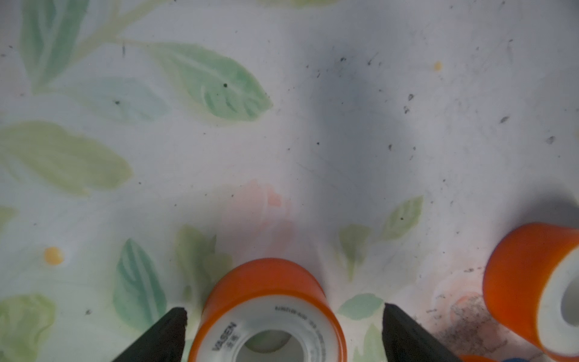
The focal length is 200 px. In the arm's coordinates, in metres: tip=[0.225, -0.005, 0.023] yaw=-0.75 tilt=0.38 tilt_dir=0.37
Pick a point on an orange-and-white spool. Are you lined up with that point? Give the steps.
Orange-and-white spool: pixel (268, 296)
Going straight down, the gripper lands at: (283, 308)
Error right in the picture ≈ -0.007 m
Error up in the picture ≈ 0.011 m
Picture right, in the arm's axes = (cos(yaw), sin(yaw)) = (cos(-0.75), sin(-0.75)) = (0.732, -0.682)
Picture up, in the arm's axes = (-sin(yaw), cos(yaw)) = (0.682, 0.732)
Move = error right * picture right + error up * picture up = -0.007 * (0.732, -0.682) + 0.011 * (0.682, 0.732) = (0.002, 0.013) m
New position = tip + move = (0.225, -0.005) + (0.002, 0.013) = (0.227, 0.008) m
Length of the move = sqrt(0.002^2 + 0.013^2) = 0.013 m
Lined up (within 0.02 m)? 0.013 < 0.02, so yes
